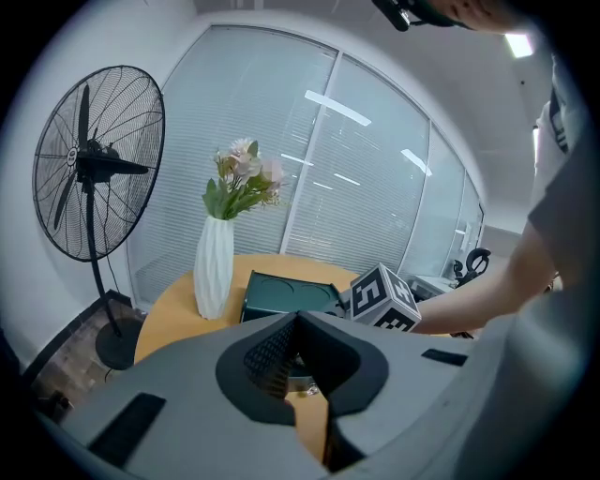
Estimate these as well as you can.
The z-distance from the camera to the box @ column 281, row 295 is 31.2 centimeters.
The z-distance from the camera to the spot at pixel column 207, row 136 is 60.6 centimeters.
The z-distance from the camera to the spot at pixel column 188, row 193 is 65.5 centimeters.
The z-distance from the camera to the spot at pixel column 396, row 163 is 90.2 centimeters.
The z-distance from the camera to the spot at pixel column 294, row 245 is 86.8 centimeters.
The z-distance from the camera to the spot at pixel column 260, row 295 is 28.6 centimeters.
